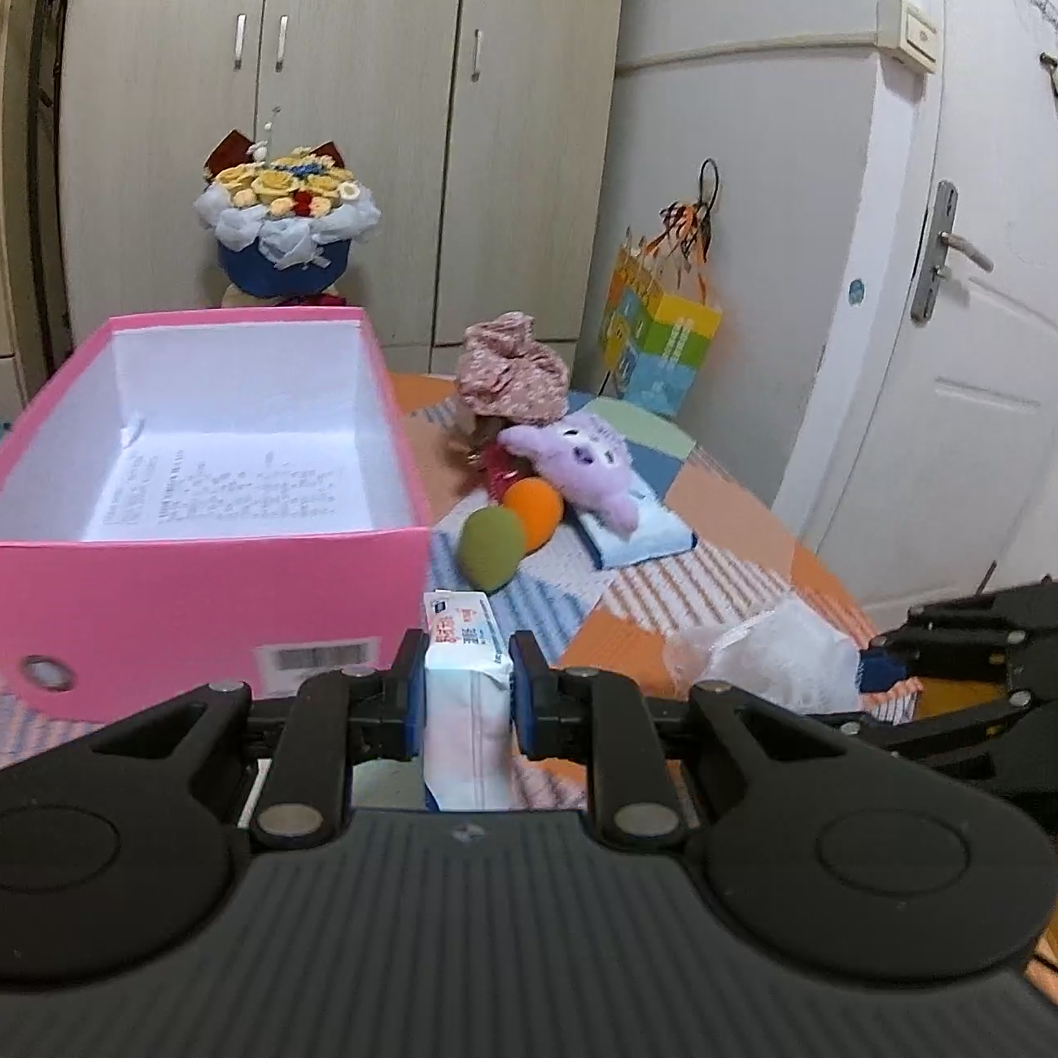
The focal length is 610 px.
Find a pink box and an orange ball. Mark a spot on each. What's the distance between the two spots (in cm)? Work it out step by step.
Pink box: at (181, 587), depth ≈ 20.3 cm
Orange ball: at (533, 511), depth ≈ 39.1 cm
Offset across the image ≈ 14.9 cm
Depth offset = 39.1 - 20.3 = 18.8 cm
Total distance = √(offset across the image² + depth offset²) = √(14.9² + 18.8²) = 24.0 cm
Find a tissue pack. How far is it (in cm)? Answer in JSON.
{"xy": [468, 701], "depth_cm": 12.5}
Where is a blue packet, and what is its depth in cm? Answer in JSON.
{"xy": [645, 542], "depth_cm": 39.7}
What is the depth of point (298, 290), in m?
0.816
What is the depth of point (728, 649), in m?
0.202
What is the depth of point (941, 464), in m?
0.851
